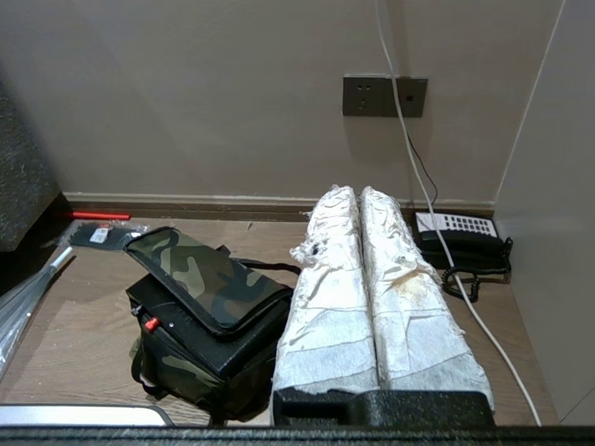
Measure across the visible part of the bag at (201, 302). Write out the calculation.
Physical span ≈ 27.7 cm
Endpoints: (179, 397), (214, 250)
Span in pixels = √((214 − 179)² + (397 − 250)²) = 151 px
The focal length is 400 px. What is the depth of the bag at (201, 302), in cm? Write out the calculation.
Distance from the camera = focal length × physical span / span in pixels = 400 × 27.7 / 151 = 73.4 cm
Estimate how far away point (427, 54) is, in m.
0.790
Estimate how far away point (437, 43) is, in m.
0.777
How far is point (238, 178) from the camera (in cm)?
103.4
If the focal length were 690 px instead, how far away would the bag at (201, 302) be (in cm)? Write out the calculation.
Distance from the camera = focal length × physical span / span in pixels = 690 × 27.7 / 151 = 126.6 cm
